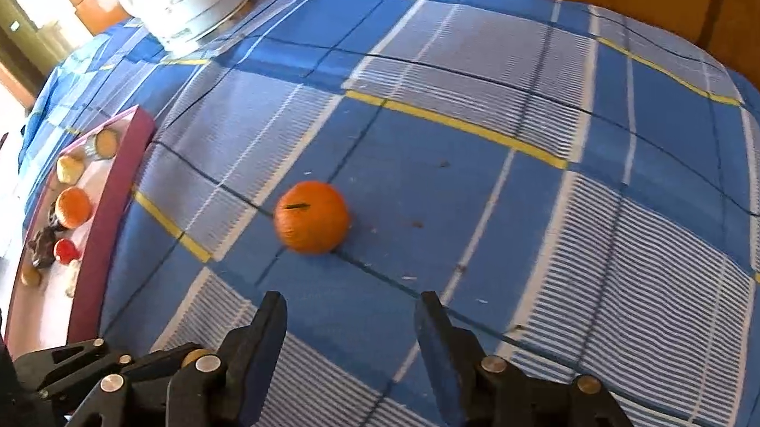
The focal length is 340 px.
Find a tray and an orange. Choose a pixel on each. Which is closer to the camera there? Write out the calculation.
Tray: at (112, 200), depth ≈ 24.2 cm
Orange: at (312, 217), depth ≈ 17.0 cm
Comparison: 17.0 < 24.2
Closer: orange
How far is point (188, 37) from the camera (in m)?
0.363
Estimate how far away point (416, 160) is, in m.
0.204
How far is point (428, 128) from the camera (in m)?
0.213
